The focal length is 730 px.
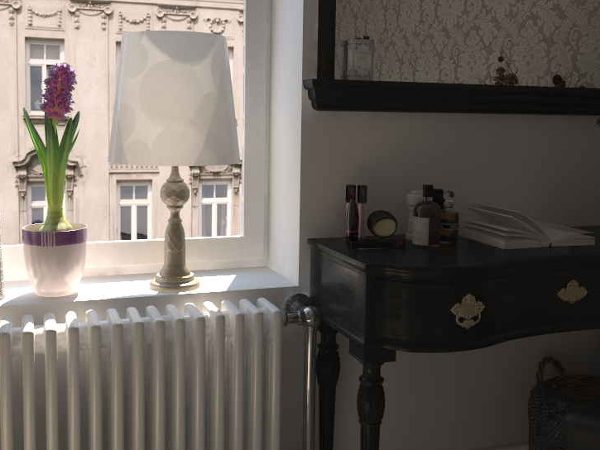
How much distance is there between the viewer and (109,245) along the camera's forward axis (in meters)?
2.01

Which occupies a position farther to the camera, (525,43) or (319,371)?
(525,43)

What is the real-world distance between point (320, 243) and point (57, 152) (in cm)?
71

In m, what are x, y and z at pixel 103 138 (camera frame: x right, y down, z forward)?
(-0.54, -0.24, 1.97)

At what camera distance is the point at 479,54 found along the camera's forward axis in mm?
2055

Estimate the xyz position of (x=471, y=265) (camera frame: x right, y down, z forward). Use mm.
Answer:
(381, 88, 1643)

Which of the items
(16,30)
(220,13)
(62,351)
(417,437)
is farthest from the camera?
(417,437)

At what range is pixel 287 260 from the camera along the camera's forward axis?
2.04 meters

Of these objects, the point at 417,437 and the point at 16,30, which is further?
the point at 417,437

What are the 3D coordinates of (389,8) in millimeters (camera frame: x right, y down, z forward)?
(240, -581, 1937)

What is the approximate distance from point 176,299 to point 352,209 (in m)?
0.50

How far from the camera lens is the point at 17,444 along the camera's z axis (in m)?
1.76

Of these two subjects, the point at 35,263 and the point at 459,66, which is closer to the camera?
the point at 35,263

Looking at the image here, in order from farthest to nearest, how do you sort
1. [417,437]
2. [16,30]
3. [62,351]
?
[417,437], [16,30], [62,351]

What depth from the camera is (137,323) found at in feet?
5.45

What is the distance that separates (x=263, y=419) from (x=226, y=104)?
806mm

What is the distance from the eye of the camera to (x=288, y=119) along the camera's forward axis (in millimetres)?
1993

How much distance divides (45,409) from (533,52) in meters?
1.63

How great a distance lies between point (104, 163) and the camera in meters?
1.98

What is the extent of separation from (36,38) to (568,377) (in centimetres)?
184

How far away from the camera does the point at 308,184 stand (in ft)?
6.34

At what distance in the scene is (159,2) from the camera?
1.97m

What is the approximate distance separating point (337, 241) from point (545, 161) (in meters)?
0.74
